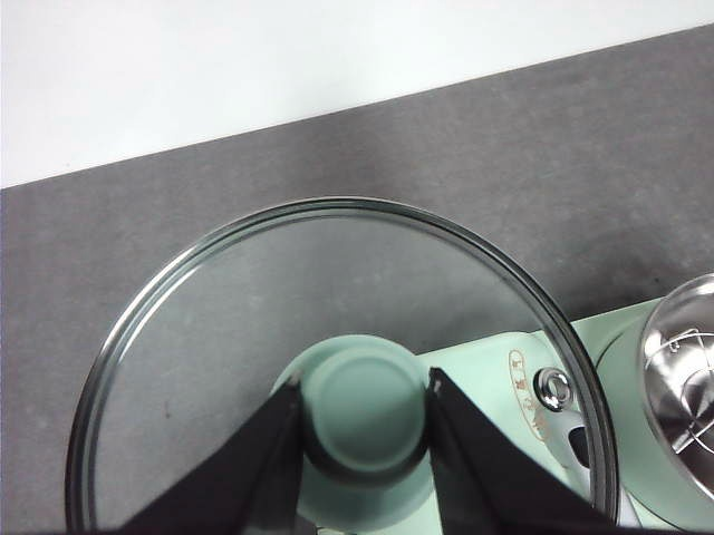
What's the range from the camera to the spot at pixel 628,162 in inches? 20.8 inches
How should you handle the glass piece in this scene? Gently, keeping it level and avoiding knocks.
what depth is the spot at pixel 67,308 at
[inches] 19.0 inches
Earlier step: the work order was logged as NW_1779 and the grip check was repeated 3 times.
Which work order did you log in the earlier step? NW_1779
I'd like to know which is nearer the camera: the spot at pixel 446,165 or the spot at pixel 684,379. the spot at pixel 684,379
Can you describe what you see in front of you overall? A clear round lid with a green knob is between your dark gripper fingers. Behind it is a dark grey surface with a pale green item holding a metal utensil, and a green container with a shiny metal inside sits at the right. A plain white area fills the top of the view.
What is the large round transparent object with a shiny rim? It is a glass lid, like one for a pot or pan.
Give the 3D distance separating the spot at pixel 684,379 and the spot at pixel 433,151. [inches] 12.6 inches
